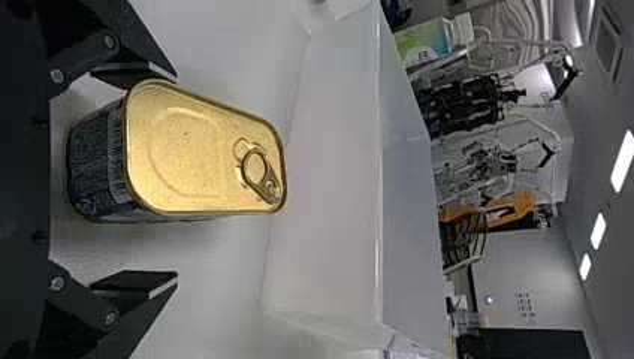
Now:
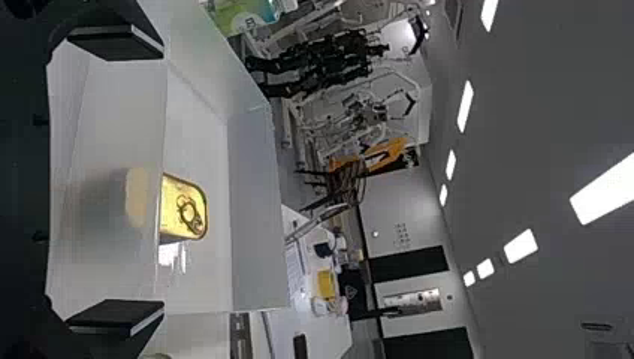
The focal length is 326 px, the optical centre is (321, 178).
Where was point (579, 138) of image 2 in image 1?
out of view
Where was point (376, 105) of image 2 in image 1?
[504, 154]
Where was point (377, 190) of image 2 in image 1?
[496, 250]
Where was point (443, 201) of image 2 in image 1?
[584, 274]
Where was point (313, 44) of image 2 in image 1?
[439, 90]
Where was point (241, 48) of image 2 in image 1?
hidden
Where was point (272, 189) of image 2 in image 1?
[431, 223]
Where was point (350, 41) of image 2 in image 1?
[481, 86]
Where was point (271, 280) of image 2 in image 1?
[427, 323]
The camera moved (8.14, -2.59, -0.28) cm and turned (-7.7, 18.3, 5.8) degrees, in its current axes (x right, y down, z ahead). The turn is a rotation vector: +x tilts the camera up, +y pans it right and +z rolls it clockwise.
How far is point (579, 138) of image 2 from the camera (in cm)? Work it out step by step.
Match in image 1: out of view, so can't triangulate
Estimated depth ~ 285.5 cm
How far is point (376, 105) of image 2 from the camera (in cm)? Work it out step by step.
Match in image 1: (504, 154)
Lens distortion: small
Corrected for the turn = (504, 154) rotated by (7.7, -18.3, -5.8) degrees = (382, 102)
Disparity in x = 382 - 376 = 6 px, too small to triangulate
Estimated depth ~ 396.3 cm
